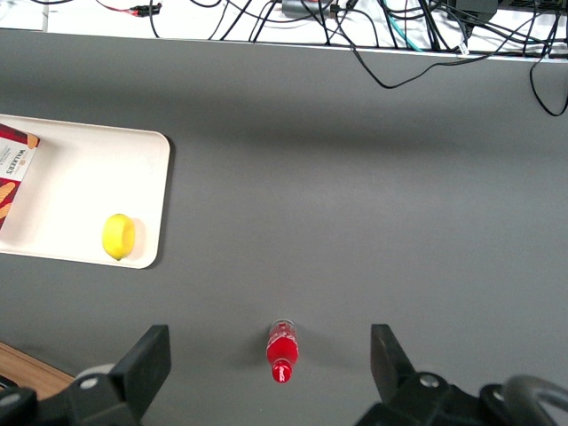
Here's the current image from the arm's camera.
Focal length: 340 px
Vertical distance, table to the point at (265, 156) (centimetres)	0.0
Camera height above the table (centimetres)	67.3
